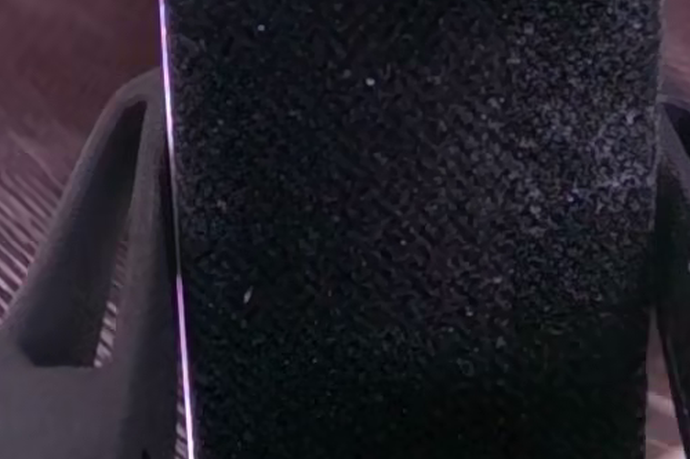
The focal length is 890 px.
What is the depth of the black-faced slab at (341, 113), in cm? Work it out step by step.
Physical size ~ 5.5 cm
Endpoints: (167, 113), (658, 113)
Apparent size = 658 - 167 = 491 px
Depth = focal length * physical size / apparent size = 890 * 5.5 / 491 = 10.0 cm
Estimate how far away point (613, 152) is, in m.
0.10
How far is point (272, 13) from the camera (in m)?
0.10
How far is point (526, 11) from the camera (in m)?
0.10
